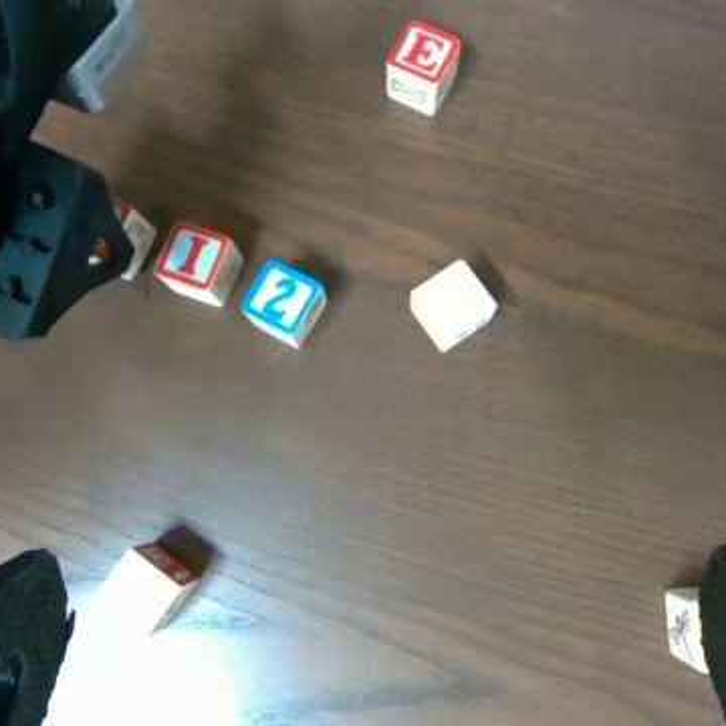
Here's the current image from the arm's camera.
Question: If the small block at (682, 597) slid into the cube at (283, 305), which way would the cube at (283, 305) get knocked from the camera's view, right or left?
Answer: left

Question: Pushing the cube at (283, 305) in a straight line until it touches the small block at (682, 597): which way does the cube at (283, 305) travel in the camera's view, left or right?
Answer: right

